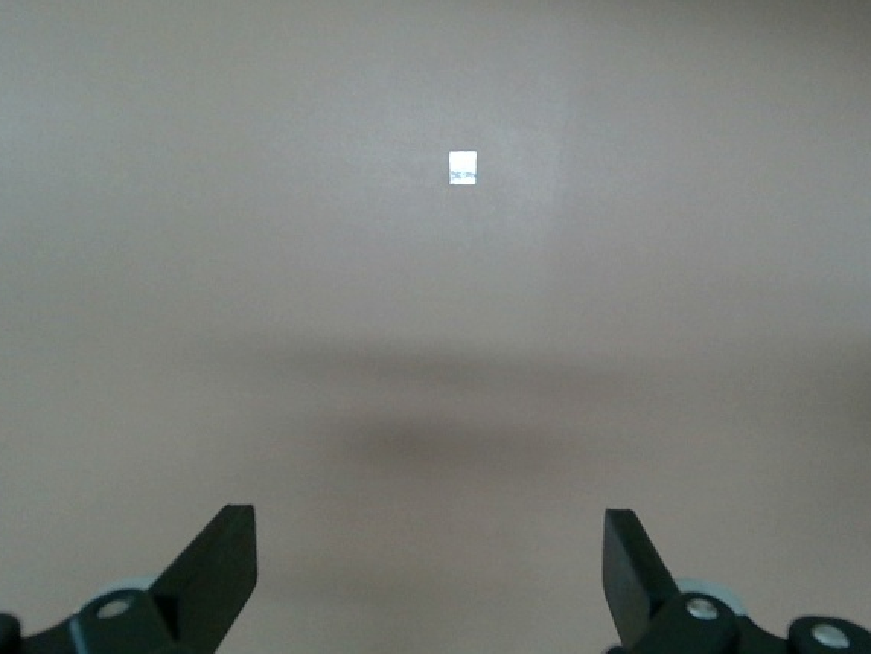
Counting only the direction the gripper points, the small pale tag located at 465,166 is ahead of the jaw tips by 40 cm.
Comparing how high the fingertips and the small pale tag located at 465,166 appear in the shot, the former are lower.
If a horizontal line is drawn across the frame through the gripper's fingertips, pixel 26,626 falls below it.
